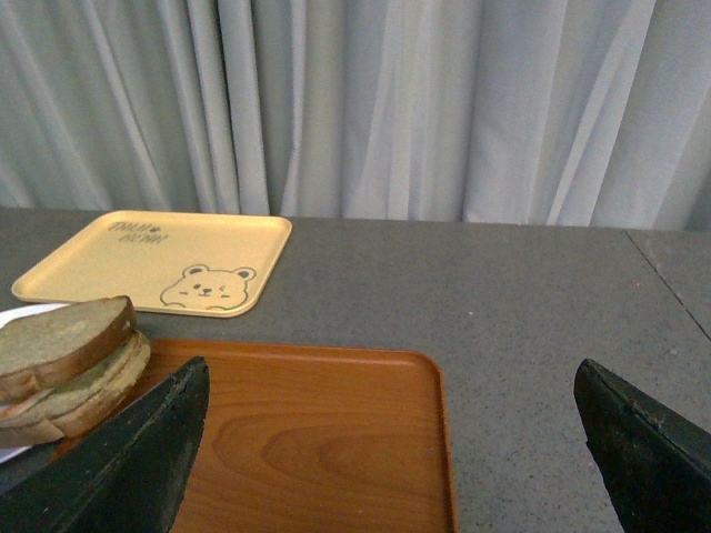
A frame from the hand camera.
Q: From the camera, how far is the surface at column 334, row 337 (centimetres)? Roughly is fine.
A: Around 46 centimeters.
Q: How far is the surface at column 172, row 86 from the surface at column 553, row 310 (centimetres)? Roughly is fine.
A: ~58 centimeters
Q: From the camera's viewpoint, is the surface at column 238, row 90 closer in than the surface at column 553, row 310?
A: No.
Q: I'm checking: the surface at column 571, row 182 further than 30 centimeters from the camera?
A: Yes.
Q: Not the pixel distance, the real one: how far is the surface at column 571, row 182 from the surface at column 339, row 37 (centimetres)? Roughly is fine.
A: Approximately 36 centimeters.
